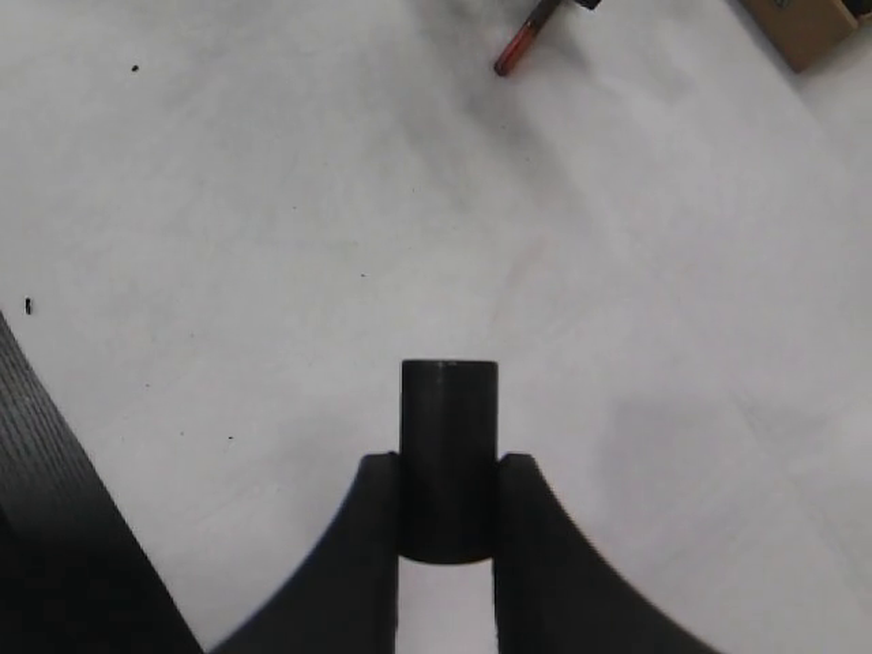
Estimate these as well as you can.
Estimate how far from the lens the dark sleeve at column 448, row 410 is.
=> 0.112 meters
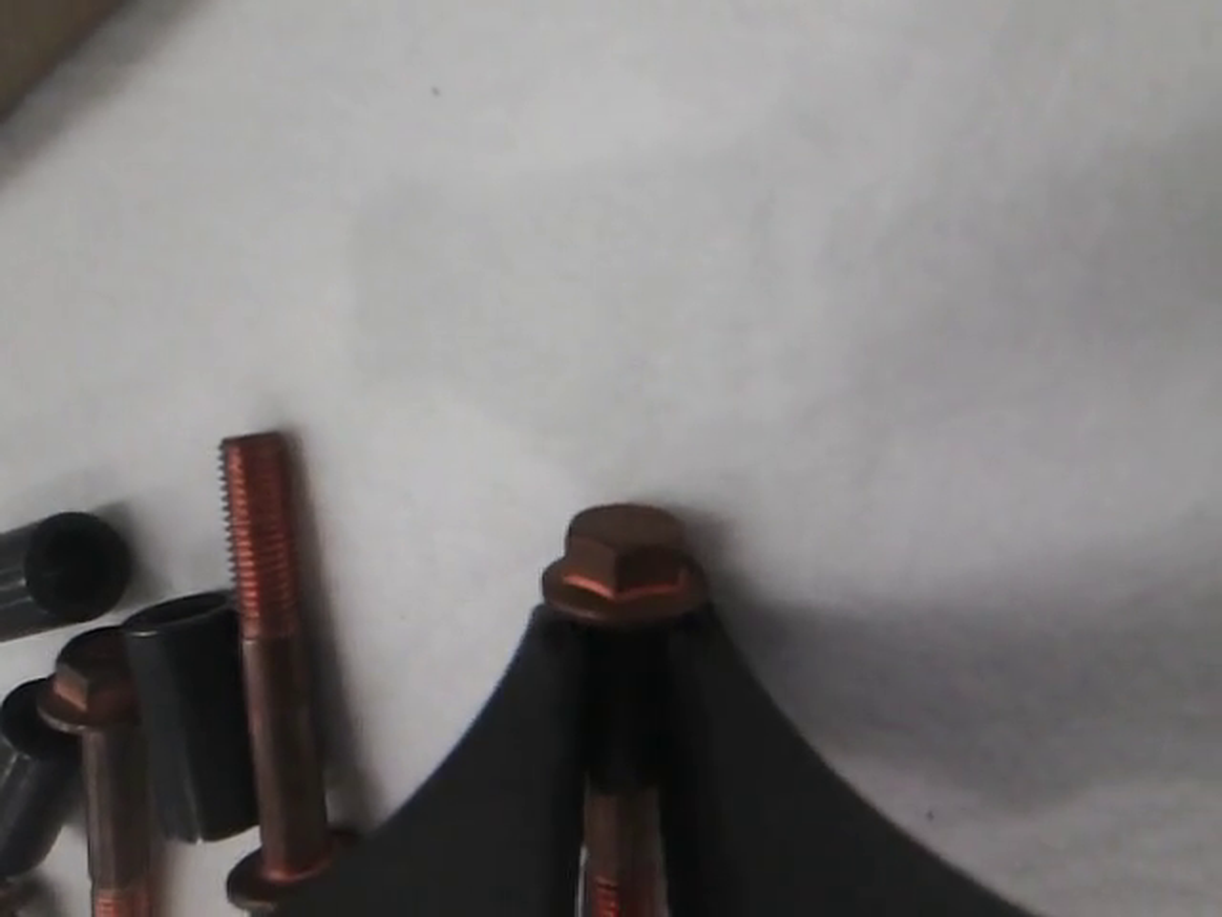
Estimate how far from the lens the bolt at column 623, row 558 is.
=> 0.102 meters
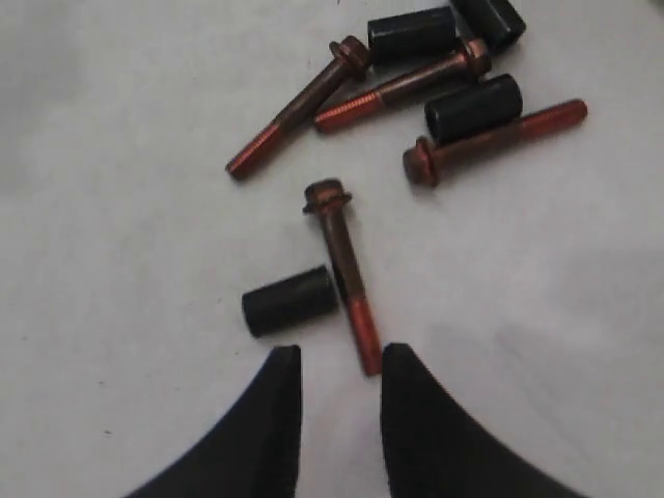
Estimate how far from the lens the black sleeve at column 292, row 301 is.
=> 0.190 meters
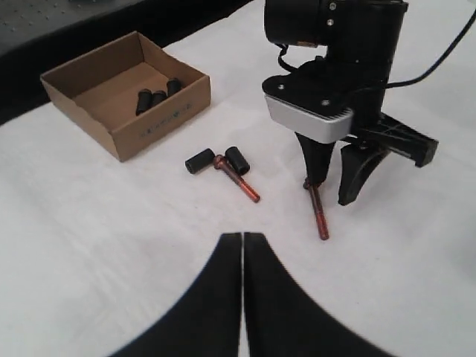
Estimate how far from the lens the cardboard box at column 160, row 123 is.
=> 0.445 meters
